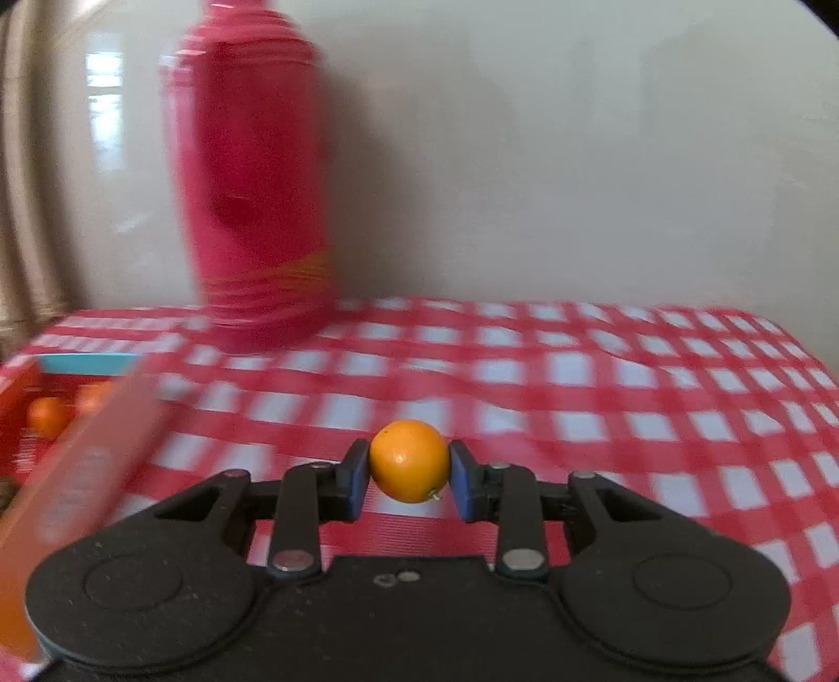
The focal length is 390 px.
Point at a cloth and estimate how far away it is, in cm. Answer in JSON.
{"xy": [709, 413], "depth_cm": 23.2}
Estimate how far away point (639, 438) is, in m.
0.223
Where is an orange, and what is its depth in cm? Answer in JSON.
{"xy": [409, 455], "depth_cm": 11.8}
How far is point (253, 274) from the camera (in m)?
0.312
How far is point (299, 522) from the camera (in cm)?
6.8
